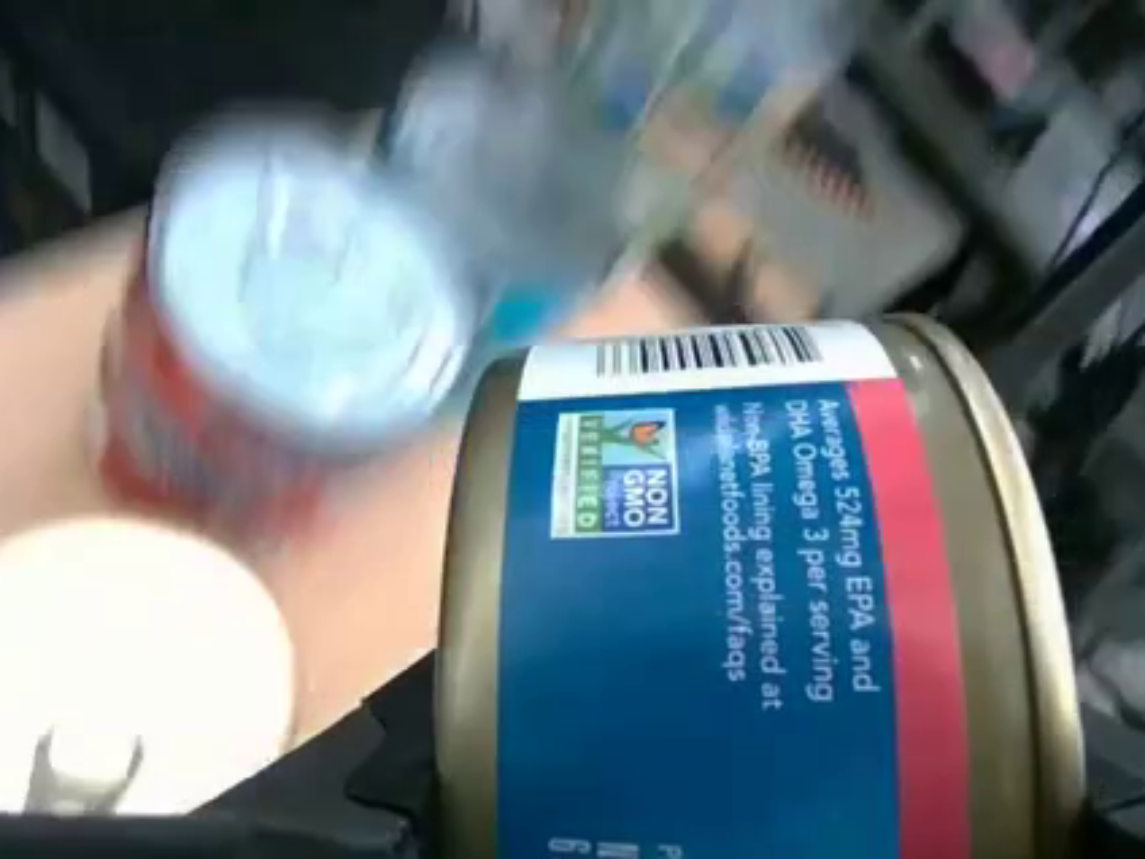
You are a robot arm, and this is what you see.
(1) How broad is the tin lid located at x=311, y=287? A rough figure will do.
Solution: 0.09 m
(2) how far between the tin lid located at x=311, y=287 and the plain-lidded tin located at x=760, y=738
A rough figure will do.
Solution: 0.20 m
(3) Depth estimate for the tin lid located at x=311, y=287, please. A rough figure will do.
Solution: 0.23 m
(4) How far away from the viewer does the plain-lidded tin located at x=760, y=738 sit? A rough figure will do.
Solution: 0.06 m
